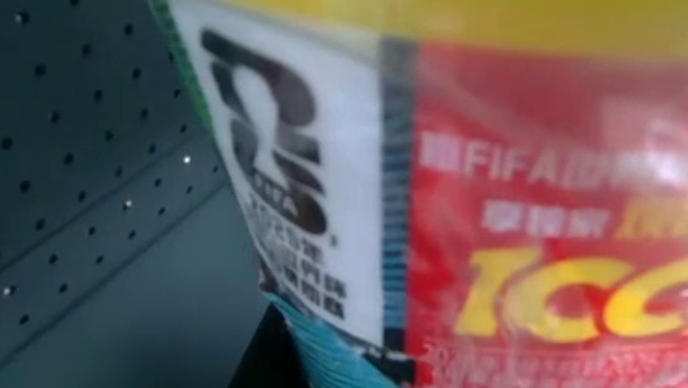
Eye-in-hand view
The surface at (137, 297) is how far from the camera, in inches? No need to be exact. Its depth is about 14 inches.
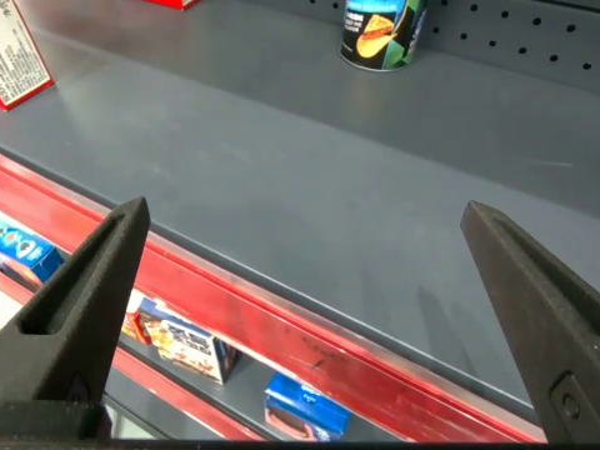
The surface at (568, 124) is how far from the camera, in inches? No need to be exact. Its depth is about 13 inches.
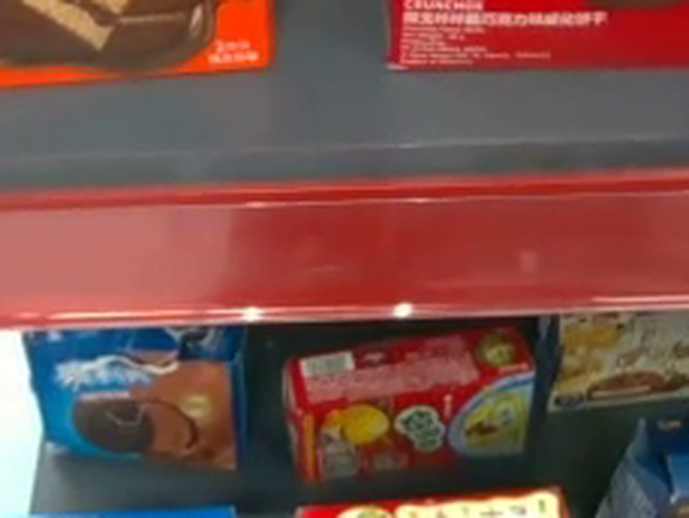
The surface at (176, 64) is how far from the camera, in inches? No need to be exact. Its depth is about 11 inches.
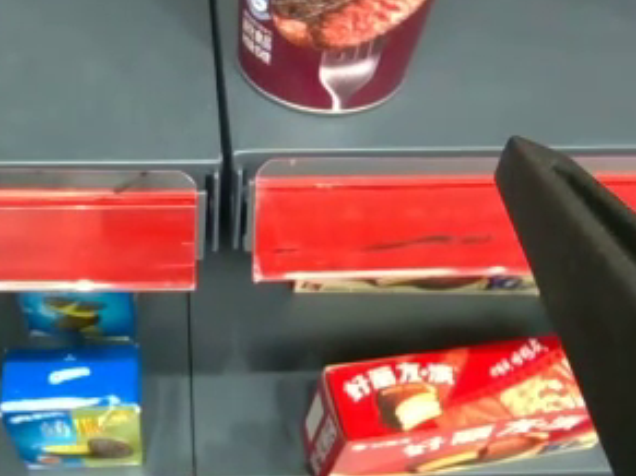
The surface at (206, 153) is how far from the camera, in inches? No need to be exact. Its depth is about 9 inches.
